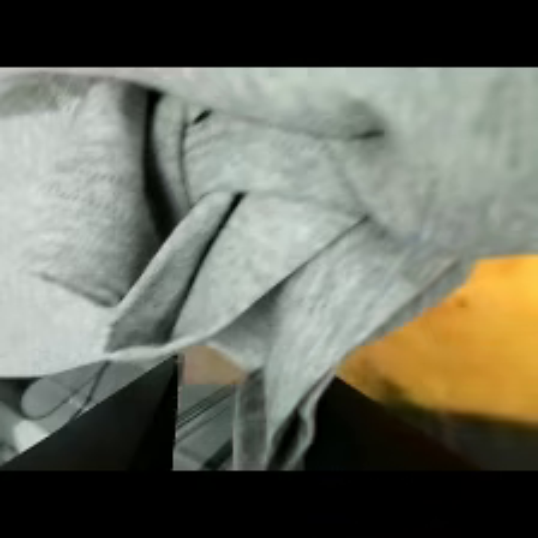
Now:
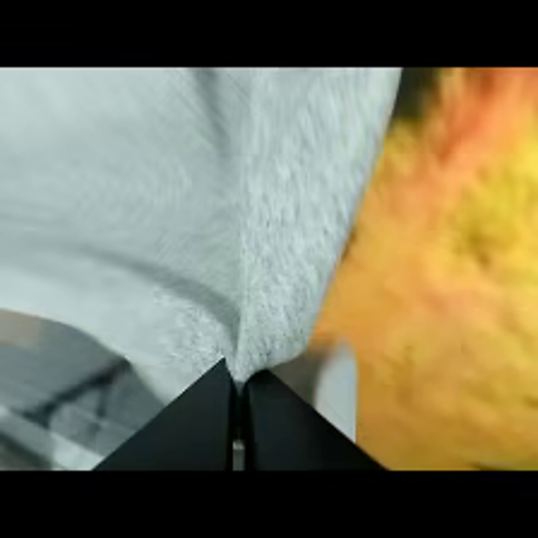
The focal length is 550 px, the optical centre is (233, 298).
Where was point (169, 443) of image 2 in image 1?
on the gripper
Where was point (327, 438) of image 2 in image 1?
on the gripper
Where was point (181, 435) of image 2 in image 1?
on the gripper
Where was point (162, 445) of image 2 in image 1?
on the gripper
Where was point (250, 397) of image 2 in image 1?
on the gripper
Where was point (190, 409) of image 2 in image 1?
on the gripper
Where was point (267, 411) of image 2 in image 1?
on the gripper
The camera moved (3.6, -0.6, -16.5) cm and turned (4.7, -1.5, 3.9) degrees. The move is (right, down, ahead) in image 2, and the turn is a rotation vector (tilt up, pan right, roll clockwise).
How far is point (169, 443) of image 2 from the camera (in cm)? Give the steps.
Same point in image 1: it moves with the camera, so can't triangulate
Estimated depth ≈ 13.2 cm
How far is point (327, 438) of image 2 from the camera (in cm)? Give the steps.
Same point in image 1: it moves with the camera, so can't triangulate
Estimated depth ≈ 13.4 cm
